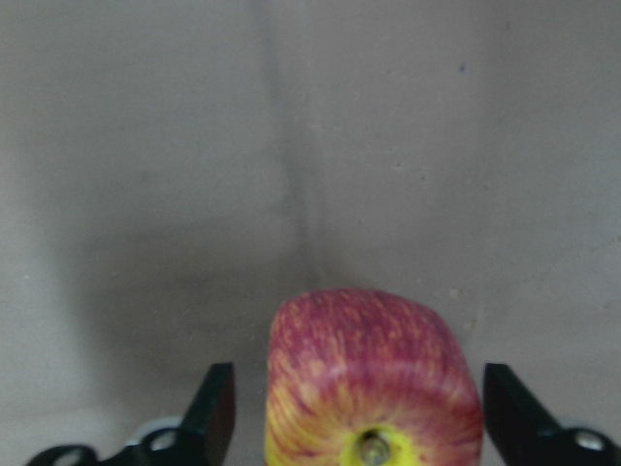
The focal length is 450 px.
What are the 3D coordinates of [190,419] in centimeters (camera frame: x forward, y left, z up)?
(11.4, 3.2, -4.7)

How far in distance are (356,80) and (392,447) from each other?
12.9 centimetres

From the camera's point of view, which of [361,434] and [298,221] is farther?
[298,221]

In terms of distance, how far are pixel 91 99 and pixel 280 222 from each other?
0.087 meters

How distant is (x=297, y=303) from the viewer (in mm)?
167

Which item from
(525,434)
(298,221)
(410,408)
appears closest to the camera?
(525,434)

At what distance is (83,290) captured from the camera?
0.183 meters

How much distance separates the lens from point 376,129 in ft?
0.574

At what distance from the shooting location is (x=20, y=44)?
170 millimetres

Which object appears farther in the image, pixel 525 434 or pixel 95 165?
pixel 95 165

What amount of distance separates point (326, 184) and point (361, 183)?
0.014 m

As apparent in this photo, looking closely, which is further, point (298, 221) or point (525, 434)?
point (298, 221)

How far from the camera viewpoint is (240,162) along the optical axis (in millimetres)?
177

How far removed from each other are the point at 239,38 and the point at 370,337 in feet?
0.389

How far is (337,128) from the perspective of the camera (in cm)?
17.6

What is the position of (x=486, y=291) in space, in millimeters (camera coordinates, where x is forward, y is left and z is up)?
(189, -70, -25)

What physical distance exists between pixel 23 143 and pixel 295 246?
0.113 meters

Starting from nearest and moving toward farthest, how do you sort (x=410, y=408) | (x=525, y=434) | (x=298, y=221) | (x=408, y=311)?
(x=525, y=434) → (x=410, y=408) → (x=408, y=311) → (x=298, y=221)

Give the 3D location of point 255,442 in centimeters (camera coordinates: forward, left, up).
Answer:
(21.1, 3.0, -9.8)

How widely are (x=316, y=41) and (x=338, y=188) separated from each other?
56 mm

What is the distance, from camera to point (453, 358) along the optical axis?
15.2 cm

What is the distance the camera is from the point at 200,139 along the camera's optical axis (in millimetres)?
176

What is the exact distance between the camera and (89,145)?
0.578 ft
